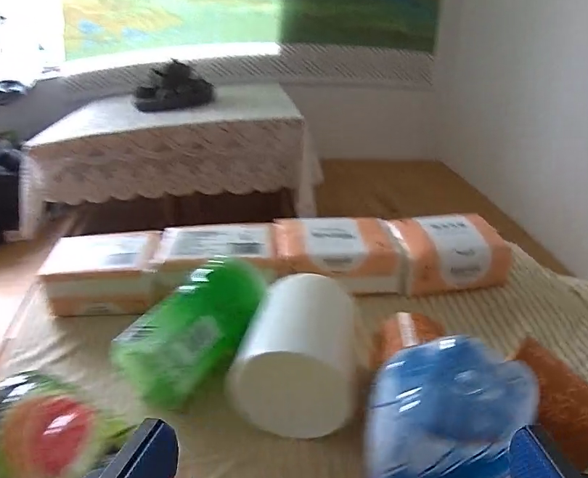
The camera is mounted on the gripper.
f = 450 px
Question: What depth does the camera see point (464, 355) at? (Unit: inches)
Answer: I'd estimate 6.3 in.

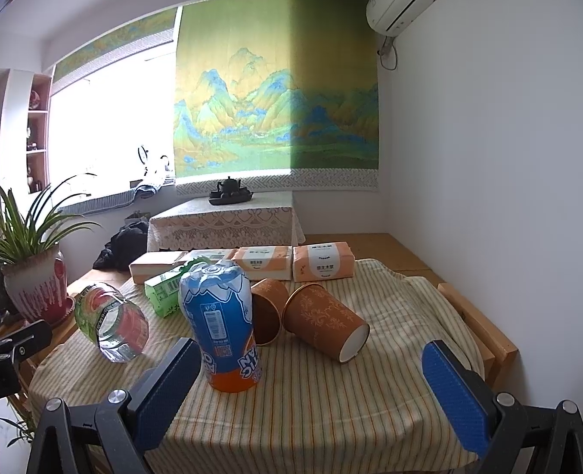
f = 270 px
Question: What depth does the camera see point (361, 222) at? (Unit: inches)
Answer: I'd estimate 76.1 in.

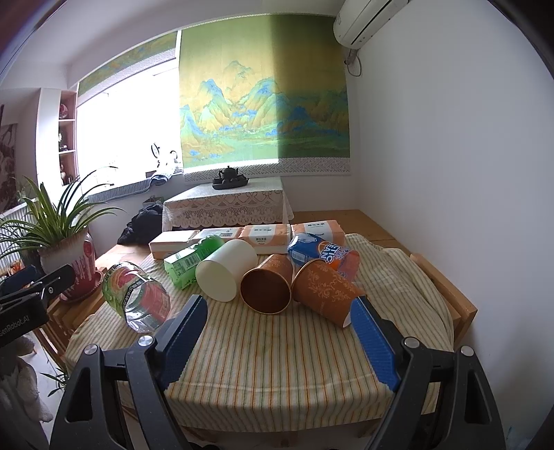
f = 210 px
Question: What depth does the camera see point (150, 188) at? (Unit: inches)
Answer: I'd estimate 69.0 in.

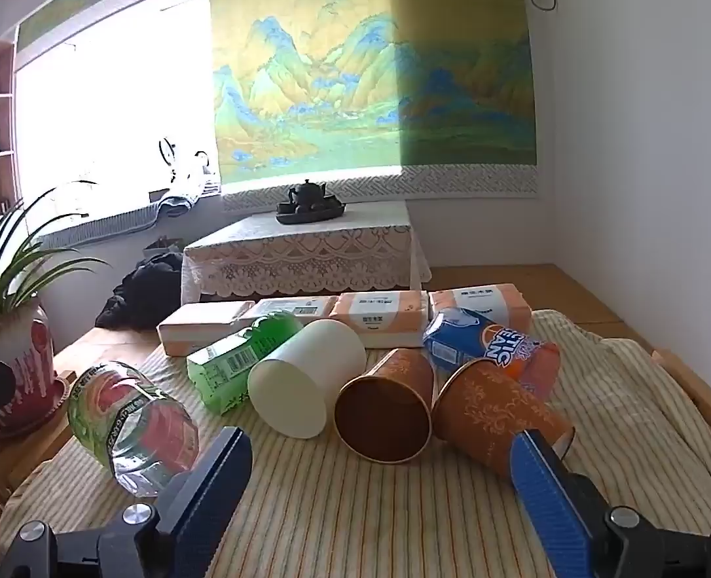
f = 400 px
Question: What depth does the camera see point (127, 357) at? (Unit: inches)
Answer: I'd estimate 48.4 in.

